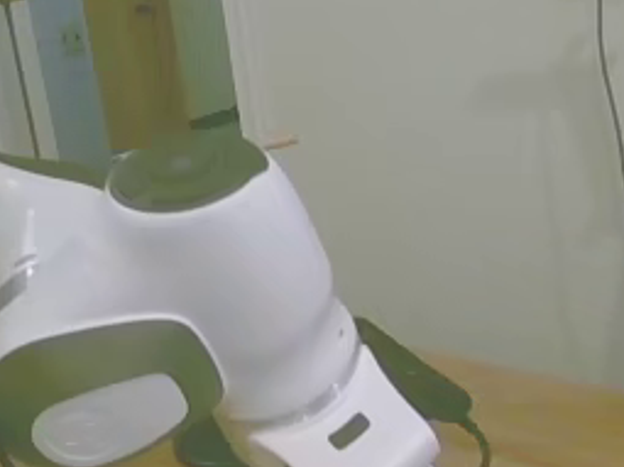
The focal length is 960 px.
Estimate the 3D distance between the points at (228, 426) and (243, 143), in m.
0.153
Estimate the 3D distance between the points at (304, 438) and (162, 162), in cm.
15.4
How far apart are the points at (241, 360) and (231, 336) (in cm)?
1.7
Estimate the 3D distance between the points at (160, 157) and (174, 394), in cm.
10.7
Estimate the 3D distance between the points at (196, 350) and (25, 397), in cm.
7.6
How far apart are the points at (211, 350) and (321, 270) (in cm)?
6.5
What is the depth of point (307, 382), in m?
0.465
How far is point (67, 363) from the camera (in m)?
0.414
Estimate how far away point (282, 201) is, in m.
0.432
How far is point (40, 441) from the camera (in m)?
0.427
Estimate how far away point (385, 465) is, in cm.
45.5
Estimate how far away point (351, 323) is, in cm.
49.1
